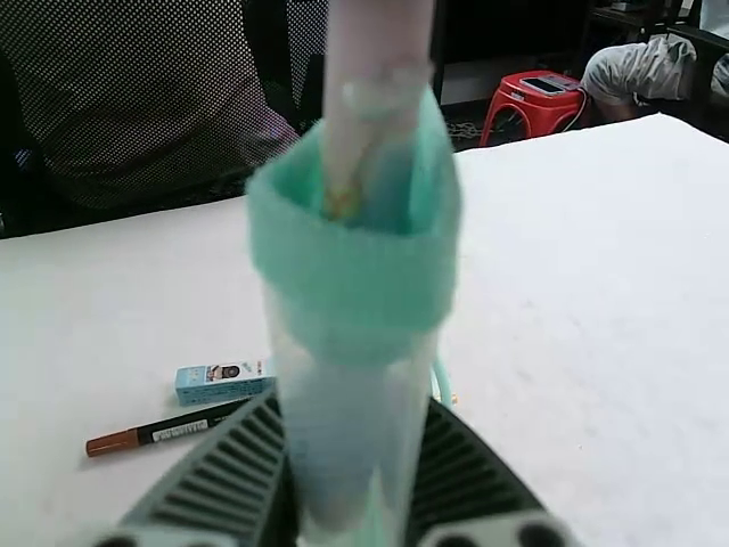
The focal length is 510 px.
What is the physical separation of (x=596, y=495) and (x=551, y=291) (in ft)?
0.553

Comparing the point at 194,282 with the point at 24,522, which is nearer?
the point at 24,522

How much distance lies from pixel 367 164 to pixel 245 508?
0.059 m

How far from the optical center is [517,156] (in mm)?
588

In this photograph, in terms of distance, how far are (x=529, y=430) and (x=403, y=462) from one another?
22.8cm

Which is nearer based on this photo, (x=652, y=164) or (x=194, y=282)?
(x=194, y=282)

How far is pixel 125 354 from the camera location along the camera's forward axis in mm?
333

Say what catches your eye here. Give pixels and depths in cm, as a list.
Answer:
- pouch (353,275): 7.0 cm
- small blue box (221,380): 30.2 cm
- table (592,284): 40.6 cm
- brown marker (170,431): 28.2 cm

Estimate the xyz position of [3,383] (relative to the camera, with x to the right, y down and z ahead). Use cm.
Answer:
(-22.0, 6.6, 31.2)

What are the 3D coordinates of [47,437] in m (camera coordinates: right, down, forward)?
(-0.175, 0.089, 0.284)

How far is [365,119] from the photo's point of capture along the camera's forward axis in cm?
7.3

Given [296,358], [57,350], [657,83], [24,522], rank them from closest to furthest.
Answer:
[296,358]
[24,522]
[57,350]
[657,83]

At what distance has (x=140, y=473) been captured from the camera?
0.878 ft

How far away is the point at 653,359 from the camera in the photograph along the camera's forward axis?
343 mm

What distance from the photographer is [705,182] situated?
1.812ft

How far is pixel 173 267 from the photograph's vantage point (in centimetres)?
40.8

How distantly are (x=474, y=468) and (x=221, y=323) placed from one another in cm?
29.2

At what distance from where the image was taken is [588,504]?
0.261m
